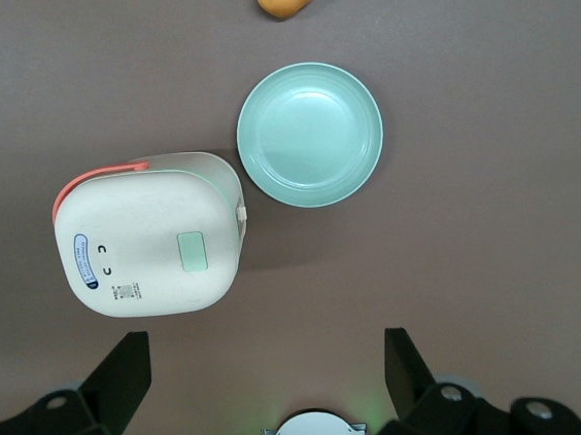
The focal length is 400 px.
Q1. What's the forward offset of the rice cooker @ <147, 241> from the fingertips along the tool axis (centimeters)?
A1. 25.4 centimeters

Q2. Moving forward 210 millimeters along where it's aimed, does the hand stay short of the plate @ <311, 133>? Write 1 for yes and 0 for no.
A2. 1

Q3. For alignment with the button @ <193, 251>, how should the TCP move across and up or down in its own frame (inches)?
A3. 3.9 inches left, then 1.8 inches down

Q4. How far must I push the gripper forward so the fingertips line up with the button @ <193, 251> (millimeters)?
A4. 257 millimeters

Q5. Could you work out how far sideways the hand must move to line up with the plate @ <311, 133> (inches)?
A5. 1.2 inches right

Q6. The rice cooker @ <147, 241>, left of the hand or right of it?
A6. left

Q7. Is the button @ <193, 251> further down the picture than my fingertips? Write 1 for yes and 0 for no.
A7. 0

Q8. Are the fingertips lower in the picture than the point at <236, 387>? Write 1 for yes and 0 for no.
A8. 0

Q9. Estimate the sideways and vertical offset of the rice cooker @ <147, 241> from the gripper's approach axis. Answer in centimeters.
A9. 14.6 centimeters left, then 3.4 centimeters down

